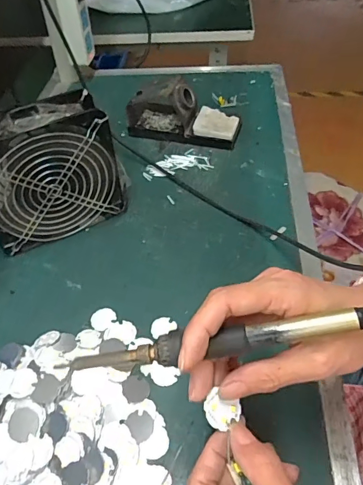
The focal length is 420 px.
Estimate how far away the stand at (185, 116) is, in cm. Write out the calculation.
Opposite edges: (126, 105), (241, 120)
Real span ≈ 16.7 cm
Span in the image = √((241 - 126)² + (120 - 105)²) = 116 px
Distance from the camera = focal length · real span / span in the image = 420 · 16.7 / 116 = 60.5 cm
